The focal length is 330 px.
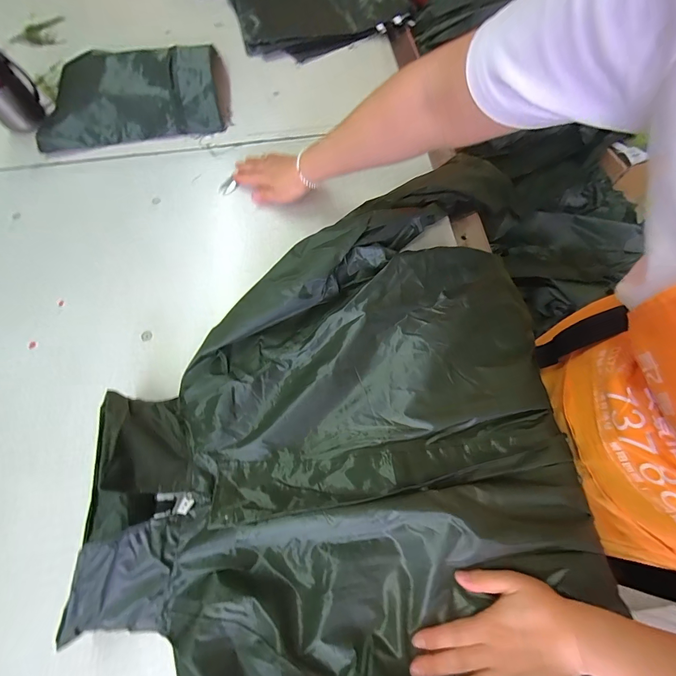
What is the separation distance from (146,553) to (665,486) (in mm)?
483

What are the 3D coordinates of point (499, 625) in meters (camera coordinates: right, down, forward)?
(0.154, 0.273, 0.316)

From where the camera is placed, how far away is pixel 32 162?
583 mm

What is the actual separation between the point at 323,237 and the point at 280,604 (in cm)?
40.5

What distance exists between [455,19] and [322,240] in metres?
1.263

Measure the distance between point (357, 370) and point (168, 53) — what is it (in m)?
0.679

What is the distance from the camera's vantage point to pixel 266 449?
1.257ft

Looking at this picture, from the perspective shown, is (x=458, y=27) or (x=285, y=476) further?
(x=458, y=27)

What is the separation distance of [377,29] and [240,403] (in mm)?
802

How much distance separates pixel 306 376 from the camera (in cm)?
40.6

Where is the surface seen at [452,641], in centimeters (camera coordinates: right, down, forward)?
(11.1, 29.4, 32.1)

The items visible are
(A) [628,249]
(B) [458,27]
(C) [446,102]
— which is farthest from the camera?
(B) [458,27]

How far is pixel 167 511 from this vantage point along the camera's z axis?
37.3 centimetres

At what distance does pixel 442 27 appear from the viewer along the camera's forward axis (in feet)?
3.682

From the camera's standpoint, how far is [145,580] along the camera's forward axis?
0.322m

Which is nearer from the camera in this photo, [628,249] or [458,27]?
[628,249]

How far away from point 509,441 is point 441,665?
22.9 centimetres

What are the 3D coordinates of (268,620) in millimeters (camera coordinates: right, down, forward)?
(-65, 265, 310)

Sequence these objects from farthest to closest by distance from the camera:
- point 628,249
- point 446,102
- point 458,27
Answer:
1. point 458,27
2. point 628,249
3. point 446,102

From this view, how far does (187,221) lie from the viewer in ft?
1.759

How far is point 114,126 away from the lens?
58.0 centimetres

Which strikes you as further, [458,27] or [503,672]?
[458,27]

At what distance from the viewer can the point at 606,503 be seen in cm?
39.0
